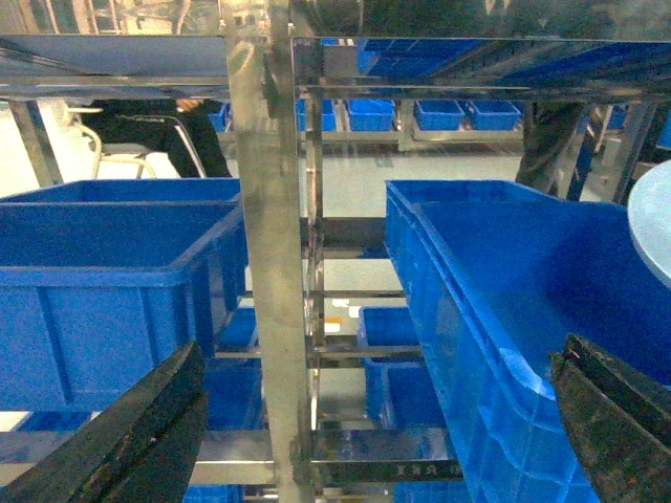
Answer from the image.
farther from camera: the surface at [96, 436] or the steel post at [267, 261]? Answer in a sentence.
From the camera's viewpoint, the farther of the surface at [96, 436] and the steel post at [267, 261] is the steel post at [267, 261].
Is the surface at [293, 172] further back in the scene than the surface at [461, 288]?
no
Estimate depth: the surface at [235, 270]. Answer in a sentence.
The surface at [235, 270] has a depth from the camera of 0.682 m.
